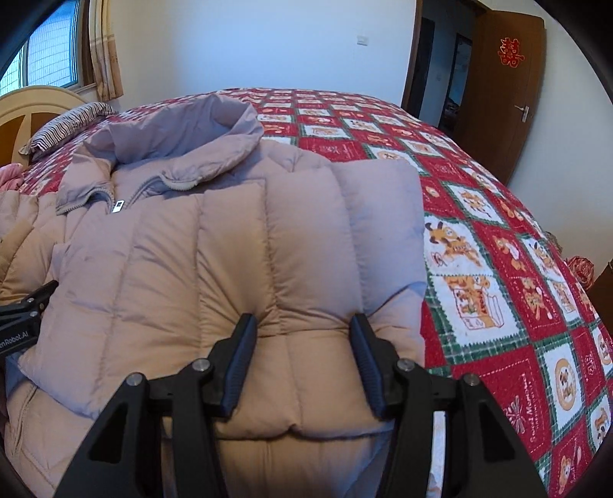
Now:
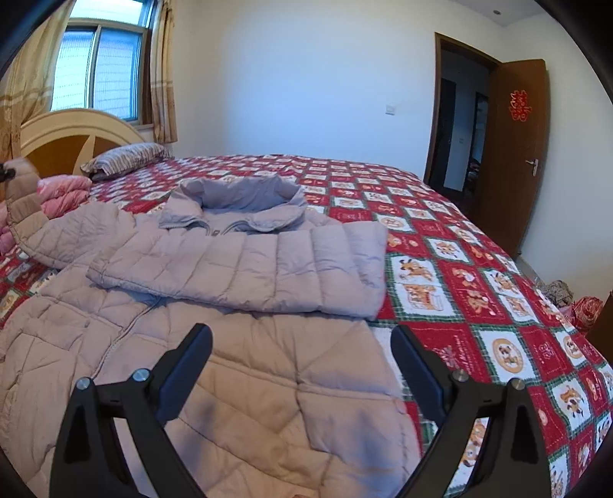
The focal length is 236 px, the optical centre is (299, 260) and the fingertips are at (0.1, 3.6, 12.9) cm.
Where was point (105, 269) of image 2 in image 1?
out of view
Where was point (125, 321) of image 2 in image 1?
out of view
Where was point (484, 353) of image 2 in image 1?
[548, 393]
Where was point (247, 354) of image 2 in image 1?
out of view
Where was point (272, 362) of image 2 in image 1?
out of view
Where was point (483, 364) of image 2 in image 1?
[547, 412]
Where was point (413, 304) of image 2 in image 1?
[466, 321]
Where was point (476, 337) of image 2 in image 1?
[541, 368]
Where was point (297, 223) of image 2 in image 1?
[249, 164]
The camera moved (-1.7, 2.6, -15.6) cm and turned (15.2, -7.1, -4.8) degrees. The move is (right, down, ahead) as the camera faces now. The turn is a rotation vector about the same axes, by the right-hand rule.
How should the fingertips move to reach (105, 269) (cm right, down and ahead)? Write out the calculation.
Same point in image 1: out of view, so can't triangulate
Estimated depth: about 22.2 cm
Right of the camera: about -24.3 cm
Down from the camera: about 1.1 cm
Offset = (right, down, depth) - fingertips = (-24.3, 1.1, 22.2) - (0.1, 3.6, 12.9) = (-24.4, -2.5, 9.3) cm
Between the fingers? no
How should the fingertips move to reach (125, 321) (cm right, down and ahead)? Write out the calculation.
Same point in image 1: out of view, so can't triangulate
Estimated depth: about 18.9 cm
Right of the camera: about -18.0 cm
Down from the camera: about 6.3 cm
Offset = (right, down, depth) - fingertips = (-18.0, 6.3, 18.9) - (0.1, 3.6, 12.9) = (-18.1, 2.7, 6.0) cm
Between the fingers? no
